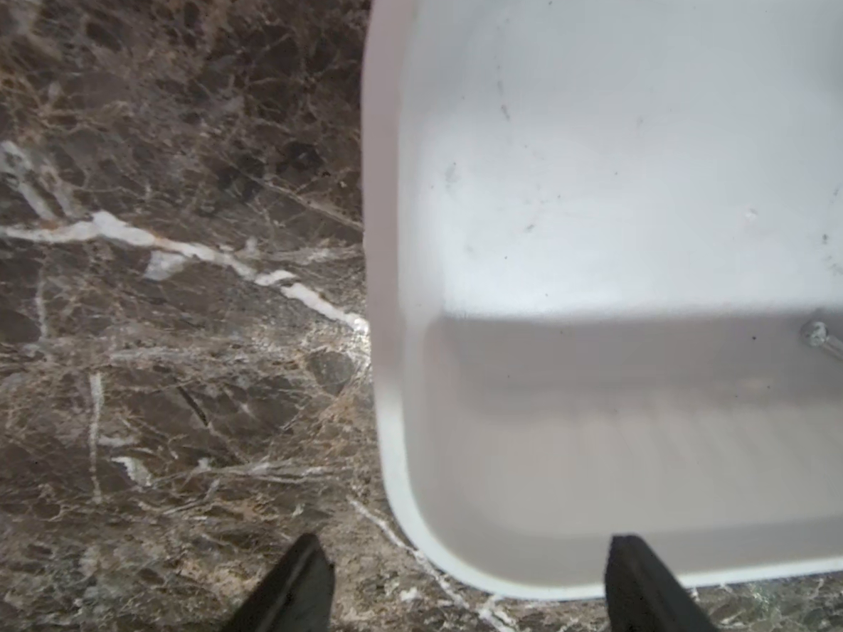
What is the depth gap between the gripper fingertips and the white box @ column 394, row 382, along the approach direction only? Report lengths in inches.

0.3 inches

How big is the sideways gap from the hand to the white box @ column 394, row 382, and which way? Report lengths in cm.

Left 1.4 centimeters

